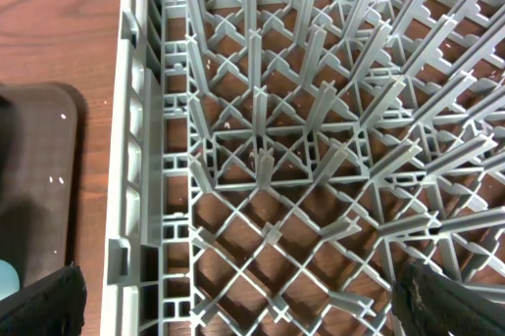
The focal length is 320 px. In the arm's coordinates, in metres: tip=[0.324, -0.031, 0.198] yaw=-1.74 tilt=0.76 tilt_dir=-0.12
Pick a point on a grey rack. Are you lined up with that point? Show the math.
Grey rack: at (317, 147)
Spot straight below the gripper: (247, 285)
Error right in the picture ≈ 0.069 m
Error up in the picture ≈ 0.127 m
Picture right, in the arm's axes = (cos(yaw), sin(yaw)) = (cos(-1.74), sin(-1.74)) = (-0.168, -0.986)
Picture up, in the arm's axes = (-sin(yaw), cos(yaw)) = (0.986, -0.168)
Move = error right × picture right + error up × picture up = 0.069 × (-0.168, -0.986) + 0.127 × (0.986, -0.168) = (0.114, -0.089) m
New position = tip + move = (0.324, -0.031) + (0.114, -0.089) = (0.438, -0.120) m
Distance to move = √(0.114² + (-0.089)²) = 0.145 m
Lined up (within 0.02 m)? 0.145 ≥ 0.02, so no
